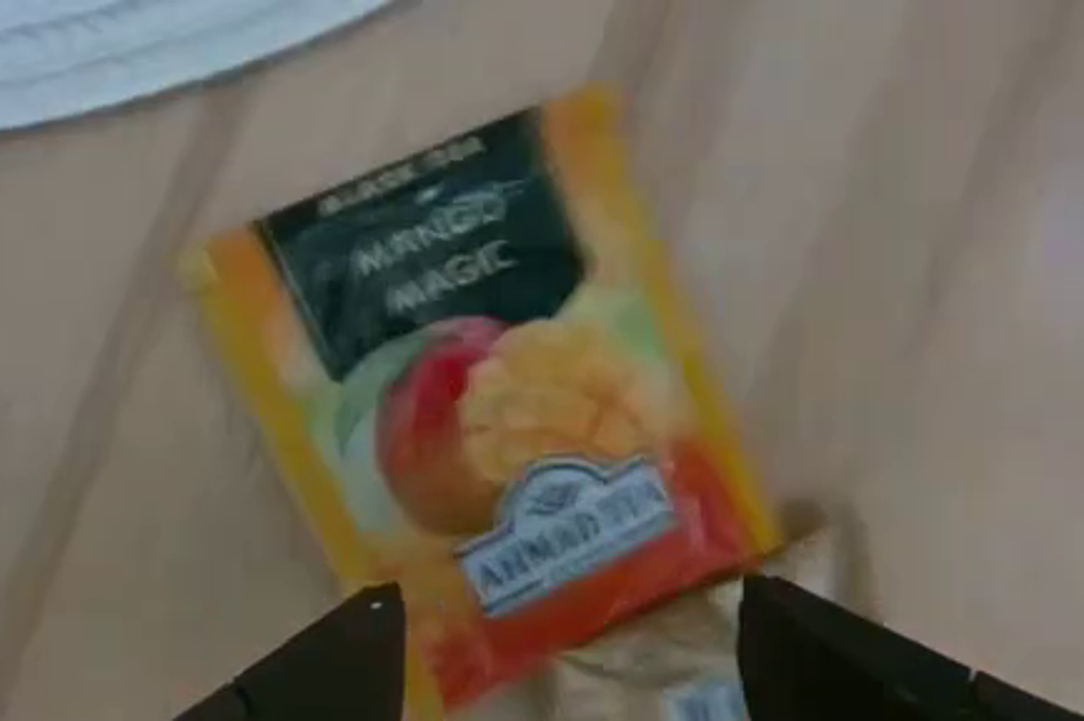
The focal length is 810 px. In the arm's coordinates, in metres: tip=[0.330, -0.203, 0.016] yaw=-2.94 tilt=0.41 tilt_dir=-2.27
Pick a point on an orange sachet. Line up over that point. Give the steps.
Orange sachet: pixel (484, 476)
Where the gripper would land: (529, 577)
Offset right in the picture ~ -0.007 m
Offset up in the picture ~ 0.016 m
Picture right, in the arm's axes = (cos(yaw), sin(yaw)) = (cos(-2.94), sin(-2.94)) = (-0.980, -0.200)
Picture up, in the arm's axes = (-sin(yaw), cos(yaw)) = (0.200, -0.980)
Move = offset right * picture right + offset up * picture up = -0.007 * (-0.980, -0.200) + 0.016 * (0.200, -0.980) = (0.010, -0.014) m
Target = tip + move = (0.330, -0.203) + (0.010, -0.014) = (0.340, -0.217) m
Distance to move = sqrt(0.010**2 + (-0.014)**2) = 0.017 m
Lined up before moving (within 0.02 m)? 0.017 < 0.02, so yes
